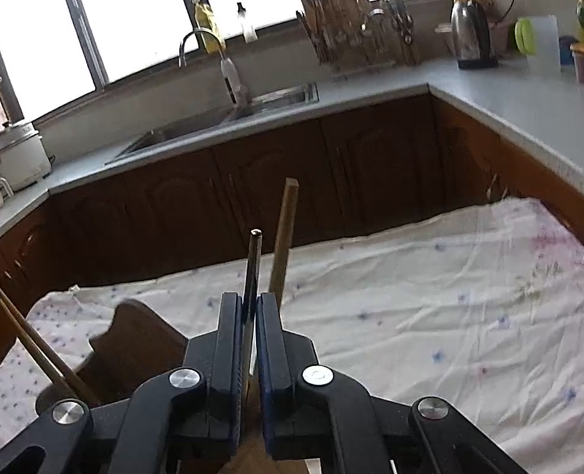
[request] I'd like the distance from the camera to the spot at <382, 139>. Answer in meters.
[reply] From the lens, the spot at <382, 139> is about 1.14 meters away.
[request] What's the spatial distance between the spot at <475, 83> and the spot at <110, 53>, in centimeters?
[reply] The distance of the spot at <475, 83> from the spot at <110, 53> is about 177 centimeters.
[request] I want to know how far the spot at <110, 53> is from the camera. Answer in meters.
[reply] Looking through the camera, the spot at <110, 53> is about 1.69 meters away.
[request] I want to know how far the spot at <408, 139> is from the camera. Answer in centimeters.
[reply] In this image, the depth of the spot at <408, 139> is roughly 114 centimeters.
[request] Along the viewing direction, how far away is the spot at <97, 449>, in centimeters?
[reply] The camera sees the spot at <97, 449> at a depth of 6 centimeters.
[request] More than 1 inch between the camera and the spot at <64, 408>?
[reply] Yes.
